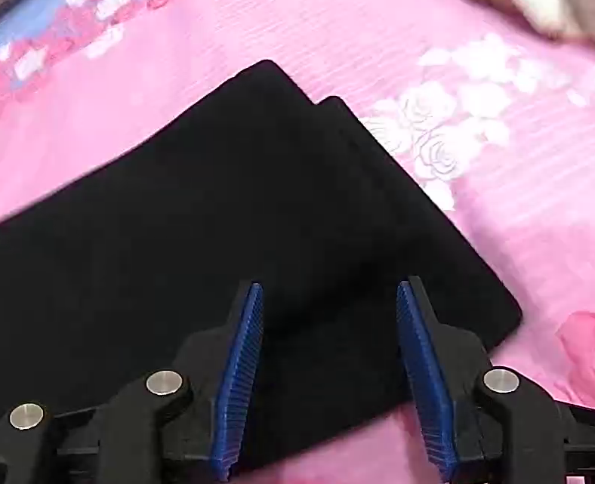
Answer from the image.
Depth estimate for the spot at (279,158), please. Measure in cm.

Approx. 19.5 cm

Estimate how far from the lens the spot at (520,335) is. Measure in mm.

Approx. 137 mm

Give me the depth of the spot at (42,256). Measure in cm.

Approx. 20.9 cm

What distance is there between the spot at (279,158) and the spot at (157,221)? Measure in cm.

Approx. 5.9 cm

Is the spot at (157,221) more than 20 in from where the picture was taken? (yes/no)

No

